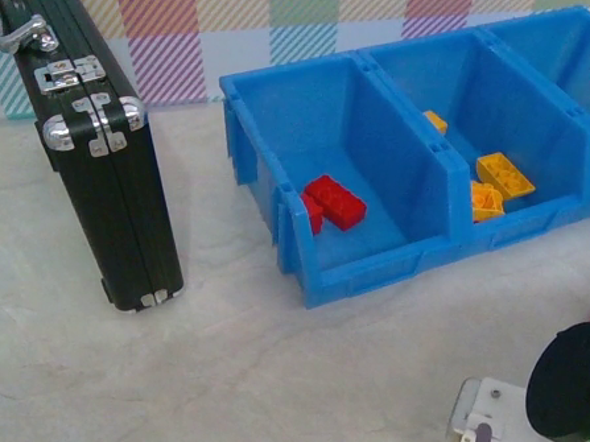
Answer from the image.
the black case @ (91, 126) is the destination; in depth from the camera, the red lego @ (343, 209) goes closer
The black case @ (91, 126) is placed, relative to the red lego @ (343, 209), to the left in this shot.
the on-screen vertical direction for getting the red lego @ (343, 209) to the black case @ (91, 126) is up
